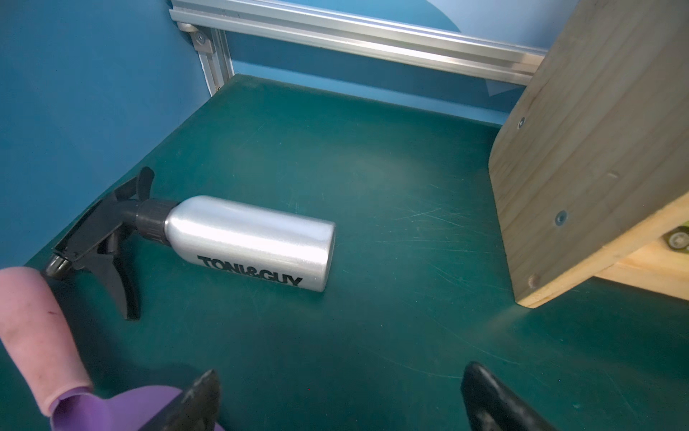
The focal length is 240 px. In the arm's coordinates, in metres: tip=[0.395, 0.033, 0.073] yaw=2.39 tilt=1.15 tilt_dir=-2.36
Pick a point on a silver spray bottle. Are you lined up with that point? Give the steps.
Silver spray bottle: pixel (249, 239)
Spot straight below the gripper: (327, 402)
Offset right in the picture ≈ -0.054 m
Offset up in the picture ≈ 0.075 m
Picture right, in the arm's axes = (cos(yaw), sin(yaw)) = (cos(2.39), sin(2.39)) = (-0.731, 0.683)
Picture up, in the arm's axes = (-sin(yaw), cos(yaw)) = (-0.683, -0.731)
Move = offset right × picture right + offset up × picture up = -0.054 × (-0.731, 0.683) + 0.075 × (-0.683, -0.731) = (-0.012, -0.092) m
Goal = tip + move = (0.395, 0.033) + (-0.012, -0.092) = (0.383, -0.059) m
Length of the move = √((-0.012)² + (-0.092)²) = 0.093 m
Lined up (within 0.02 m)? 0.093 ≥ 0.02, so no
